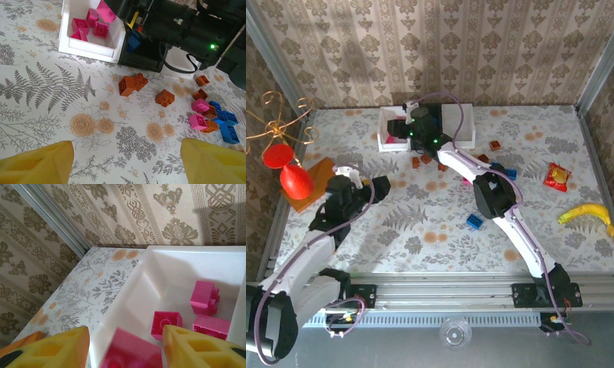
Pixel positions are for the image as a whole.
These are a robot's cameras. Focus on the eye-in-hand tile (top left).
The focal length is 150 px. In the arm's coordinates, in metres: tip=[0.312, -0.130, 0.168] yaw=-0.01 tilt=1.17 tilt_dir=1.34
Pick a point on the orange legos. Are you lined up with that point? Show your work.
Orange legos: at (132, 83)
Spot straight below the gripper: (74, 179)
Error right in the image ≈ 0.074 m
Error up in the image ≈ 0.173 m
Image right, in the arm's axes = (cos(yaw), sin(yaw)) = (cos(-0.01), sin(-0.01)) = (1.000, -0.010)
Image up, in the arm's axes = (-sin(yaw), cos(yaw)) = (0.010, 1.000)
Move = error right × image right + error up × image up = 0.074 × (1.000, -0.010) + 0.173 × (0.010, 1.000) = (0.076, 0.172) m
New position = tip + move = (0.312, -0.130) + (0.076, 0.172) = (0.388, 0.042) m
Distance to move = √(0.076² + 0.172²) = 0.188 m
Lined up (within 0.02 m)? 0.188 ≥ 0.02, so no
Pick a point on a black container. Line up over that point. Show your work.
Black container: at (142, 62)
Spot straight below the gripper: (74, 179)
Error right in the image ≈ 0.101 m
Error up in the image ≈ 0.242 m
Image right, in the arm's axes = (cos(yaw), sin(yaw)) = (cos(-0.01), sin(-0.01)) = (1.000, -0.010)
Image up, in the arm's axes = (-sin(yaw), cos(yaw)) = (0.010, 1.000)
Move = error right × image right + error up × image up = 0.101 × (1.000, -0.010) + 0.242 × (0.010, 1.000) = (0.103, 0.241) m
New position = tip + move = (0.312, -0.130) + (0.103, 0.241) = (0.415, 0.111) m
Distance to move = √(0.103² + 0.241²) = 0.262 m
Lined up before the move (within 0.02 m)? 0.262 ≥ 0.02, so no
